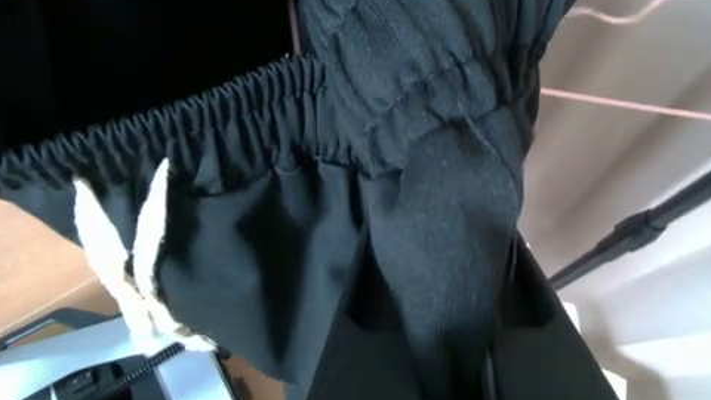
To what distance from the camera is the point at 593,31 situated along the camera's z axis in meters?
0.730

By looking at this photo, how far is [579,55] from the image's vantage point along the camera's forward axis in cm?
78.3

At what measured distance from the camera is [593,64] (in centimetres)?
76.4

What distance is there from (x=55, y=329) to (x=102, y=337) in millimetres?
98

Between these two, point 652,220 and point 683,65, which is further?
point 683,65

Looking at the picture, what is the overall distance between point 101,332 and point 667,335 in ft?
3.651

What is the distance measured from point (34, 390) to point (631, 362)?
1.244 metres

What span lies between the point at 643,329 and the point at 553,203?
0.331 meters

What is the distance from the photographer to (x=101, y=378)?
3.033ft

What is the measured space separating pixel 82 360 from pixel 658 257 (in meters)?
1.083

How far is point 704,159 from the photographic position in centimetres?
65.5

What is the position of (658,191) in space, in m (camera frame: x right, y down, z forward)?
(0.512, -0.014, 0.766)

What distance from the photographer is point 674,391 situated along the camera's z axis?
0.998m

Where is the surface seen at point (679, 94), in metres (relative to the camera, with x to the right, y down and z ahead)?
(0.469, -0.154, 0.654)

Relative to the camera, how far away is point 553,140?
0.946 m

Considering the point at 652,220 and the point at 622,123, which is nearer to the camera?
the point at 652,220

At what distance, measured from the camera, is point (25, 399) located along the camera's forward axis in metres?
0.897

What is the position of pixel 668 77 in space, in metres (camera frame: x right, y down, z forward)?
(0.453, -0.177, 0.653)

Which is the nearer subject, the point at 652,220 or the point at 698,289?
the point at 652,220

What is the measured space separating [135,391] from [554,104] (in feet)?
3.146

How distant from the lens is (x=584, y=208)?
0.984 meters
